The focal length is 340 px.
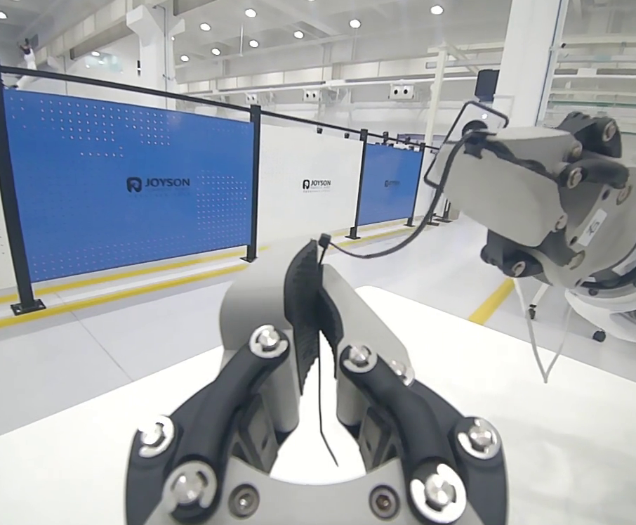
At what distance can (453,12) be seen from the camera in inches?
191.52

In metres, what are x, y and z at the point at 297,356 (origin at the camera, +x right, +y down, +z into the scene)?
(-0.006, 0.029, 0.104)

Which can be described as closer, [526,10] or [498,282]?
[498,282]

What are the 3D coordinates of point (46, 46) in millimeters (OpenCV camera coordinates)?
(-4711, -3740, 5474)

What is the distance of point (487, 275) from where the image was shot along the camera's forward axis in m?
2.80

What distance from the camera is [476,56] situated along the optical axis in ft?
16.40

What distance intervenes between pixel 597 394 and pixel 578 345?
1735 mm

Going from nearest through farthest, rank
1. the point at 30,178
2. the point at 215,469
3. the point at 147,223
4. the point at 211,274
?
1. the point at 215,469
2. the point at 30,178
3. the point at 147,223
4. the point at 211,274

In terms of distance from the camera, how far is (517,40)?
3844mm

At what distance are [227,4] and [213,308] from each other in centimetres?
581.4

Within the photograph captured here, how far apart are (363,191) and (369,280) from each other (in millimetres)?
1281

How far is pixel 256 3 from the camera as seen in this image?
5327 mm

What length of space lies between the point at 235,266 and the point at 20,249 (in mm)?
1275

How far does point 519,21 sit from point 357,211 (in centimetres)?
301.7

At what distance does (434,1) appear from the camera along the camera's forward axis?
478.5cm

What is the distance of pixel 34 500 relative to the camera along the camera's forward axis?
10.05 inches

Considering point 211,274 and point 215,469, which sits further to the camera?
point 211,274

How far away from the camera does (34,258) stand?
1565 mm

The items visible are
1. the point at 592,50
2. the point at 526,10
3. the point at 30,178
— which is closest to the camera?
the point at 30,178

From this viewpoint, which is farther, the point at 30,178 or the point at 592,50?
the point at 592,50

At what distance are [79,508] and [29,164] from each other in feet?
5.76

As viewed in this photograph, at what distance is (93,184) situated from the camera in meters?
1.68

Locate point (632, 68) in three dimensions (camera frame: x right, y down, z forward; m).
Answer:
(4.208, -2.604, 4.200)
